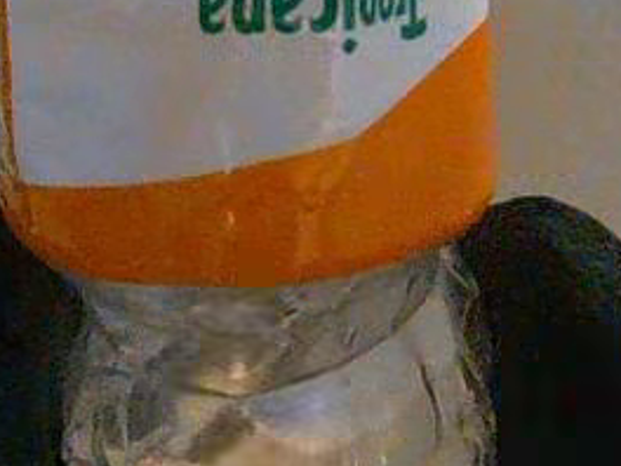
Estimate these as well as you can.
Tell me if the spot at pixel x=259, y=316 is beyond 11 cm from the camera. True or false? false
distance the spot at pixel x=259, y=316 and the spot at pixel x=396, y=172 About 1.5 cm apart.
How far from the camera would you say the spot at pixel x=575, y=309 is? Close to 7.5 cm.
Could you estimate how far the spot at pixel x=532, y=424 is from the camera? 8.0 cm, roughly.
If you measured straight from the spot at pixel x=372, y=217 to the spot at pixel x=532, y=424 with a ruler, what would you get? About 2.4 cm, straight-line.
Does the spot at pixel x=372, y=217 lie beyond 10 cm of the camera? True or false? false
